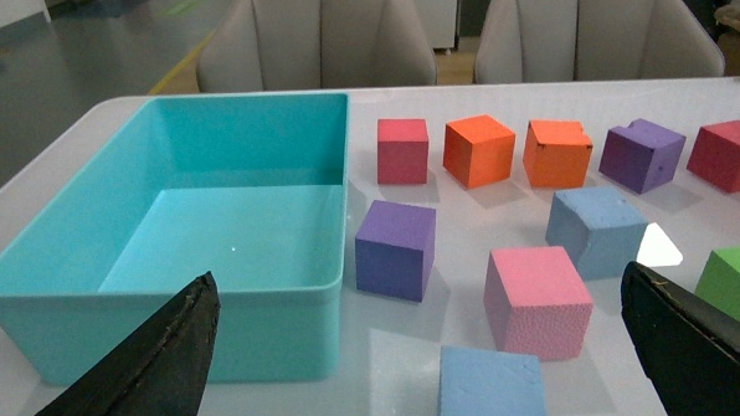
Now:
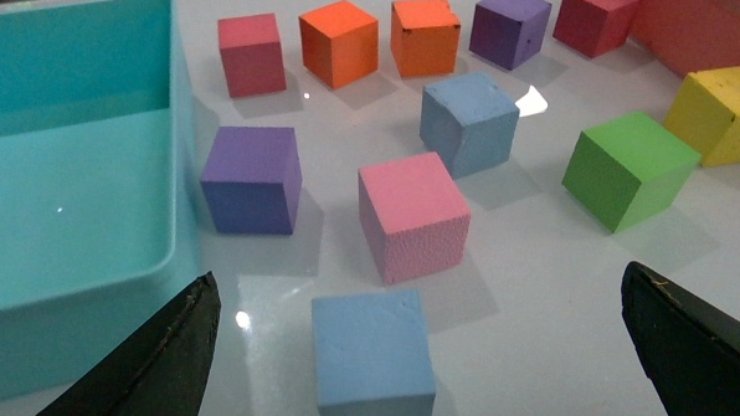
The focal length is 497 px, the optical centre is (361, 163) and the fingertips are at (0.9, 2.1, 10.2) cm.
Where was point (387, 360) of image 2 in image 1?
[506, 408]
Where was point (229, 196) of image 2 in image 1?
[375, 256]
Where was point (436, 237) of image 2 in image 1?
[557, 321]
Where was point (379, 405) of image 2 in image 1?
out of view
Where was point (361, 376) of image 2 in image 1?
out of view
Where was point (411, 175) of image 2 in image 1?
[538, 262]
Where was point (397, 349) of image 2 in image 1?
[516, 401]
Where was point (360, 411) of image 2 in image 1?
out of view
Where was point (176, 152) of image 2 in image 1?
[345, 207]
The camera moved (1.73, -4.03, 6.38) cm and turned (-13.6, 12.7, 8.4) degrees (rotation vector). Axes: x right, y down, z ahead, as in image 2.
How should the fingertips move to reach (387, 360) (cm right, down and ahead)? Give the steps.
Match in image 1: (506, 408)
Lens distortion: small
Corrected for the turn = (506, 408) rotated by (13.6, -12.7, -8.4) degrees = (407, 255)
Disparity in y = 255 − 360 = -105 px
Pixels from centre = 255 − 163 = 92 px
Depth = (focal length × move down − pixels from centre × move ahead) ÷ disparity = (497 × (-4.03) − 92 × 6.38) ÷ (-105) = (-2002.91 − 586.96) ÷ (-105) = -2589.87 ÷ (-105) = 24.7 cm
Right of the camera = (x − centre x) × depth ÷ focal length = (387 − 361) × 24.7 ÷ 497 = 1.3 cm
Down from the camera = (y − centre y) × depth ÷ focal length = (360 − 163) × 24.7 ÷ 497 = 9.8 cm
Offset = (right, down, depth) − fingertips = (1.3, 9.8, 24.7) − (0.9, 2.1, 10.2) = (0.4, 7.7, 14.5) cm
Between the fingers? no
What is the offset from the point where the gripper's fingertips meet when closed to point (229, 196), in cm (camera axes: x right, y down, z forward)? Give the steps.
Match in image 1: (375, 256)
Lens distortion: small
Corrected for the turn = (375, 256) rotated by (13.6, -12.7, -8.4) degrees = (269, 143)
Disparity in y = 143 − 196 = -53 px
Pixels from centre = 143 − 163 = -20 px
Depth = (focal length × move down − pixels from centre × move ahead) ÷ disparity = (497 × (-4.03) − (-20) × 6.38) ÷ (-53) = (-2002.91 − (-127.6)) ÷ (-53) = -1875.31 ÷ (-53) = 35.4 cm
Right of the camera = (x − centre x) × depth ÷ focal length = (229 − 361) × 35.4 ÷ 497 = -9.4 cm
Down from the camera = (y − centre y) × depth ÷ focal length = (196 − 163) × 35.4 ÷ 497 = 2.4 cm
Offset = (right, down, depth) − fingertips = (-9.4, 2.4, 35.4) − (0.9, 2.1, 10.2) = (-10.3, 0.3, 25.2) cm
Between the fingers? no
